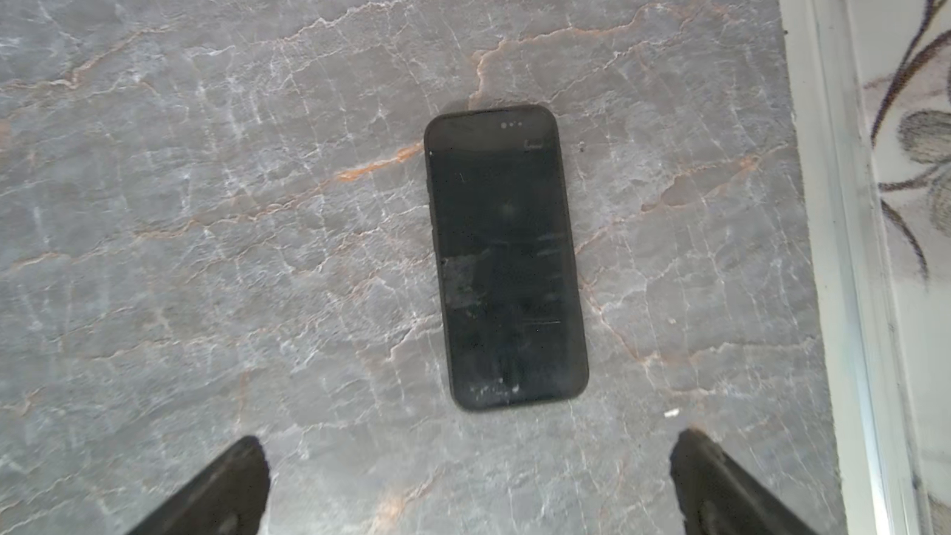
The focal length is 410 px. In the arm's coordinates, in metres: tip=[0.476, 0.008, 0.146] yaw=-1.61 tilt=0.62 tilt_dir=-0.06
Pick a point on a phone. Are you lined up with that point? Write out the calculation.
Phone: at (512, 318)
Spot straight below the gripper: (460, 367)
Error right in the image ≈ 0.027 m
Error up in the image ≈ 0.024 m
Image right, in the arm's axes = (cos(yaw), sin(yaw)) = (cos(-1.61), sin(-1.61)) = (-0.039, -0.999)
Image up, in the arm's axes = (-sin(yaw), cos(yaw)) = (0.999, -0.039)
Move = error right × image right + error up × image up = 0.027 × (-0.039, -0.999) + 0.024 × (0.999, -0.039) = (0.023, -0.028) m
Target = tip + move = (0.476, 0.008) + (0.023, -0.028) = (0.499, -0.020) m
Distance to move = √(0.023² + (-0.028)²) = 0.036 m
Lined up (within 0.02 m)? 0.036 ≥ 0.02, so no
